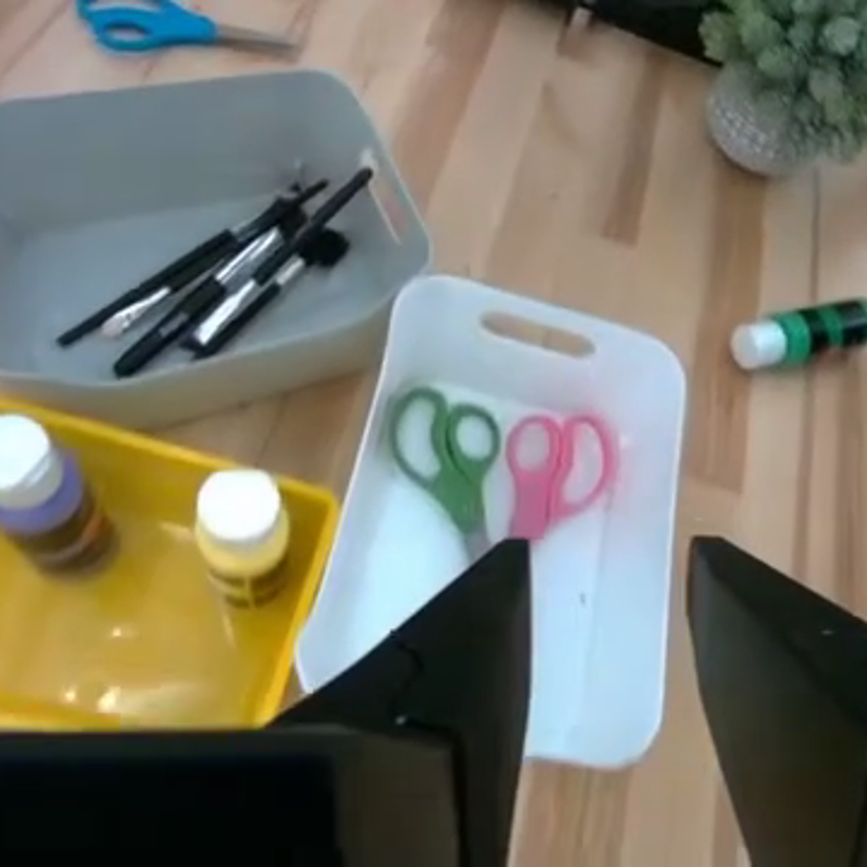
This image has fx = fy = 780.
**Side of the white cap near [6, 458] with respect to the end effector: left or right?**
Confirmed: left.

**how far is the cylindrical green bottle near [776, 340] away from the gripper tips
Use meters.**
Close to 0.390 meters.

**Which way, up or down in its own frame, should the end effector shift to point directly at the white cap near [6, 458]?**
Shift down.

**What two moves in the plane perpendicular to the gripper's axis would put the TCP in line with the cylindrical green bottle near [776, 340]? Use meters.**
It's 0.125 meters right and 0.048 meters down.

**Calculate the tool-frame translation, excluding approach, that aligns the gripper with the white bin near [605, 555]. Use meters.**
Move the gripper 0.018 meters right and 0.136 meters down.

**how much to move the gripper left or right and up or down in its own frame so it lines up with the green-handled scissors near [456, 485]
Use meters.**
You'd move 0.058 meters left and 0.100 meters down.

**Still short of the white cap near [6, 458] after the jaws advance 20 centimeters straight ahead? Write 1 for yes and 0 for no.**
0

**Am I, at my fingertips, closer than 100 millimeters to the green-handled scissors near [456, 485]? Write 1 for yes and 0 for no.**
0

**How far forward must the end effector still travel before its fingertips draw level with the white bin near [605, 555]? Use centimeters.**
About 26.0 centimeters, forward only.

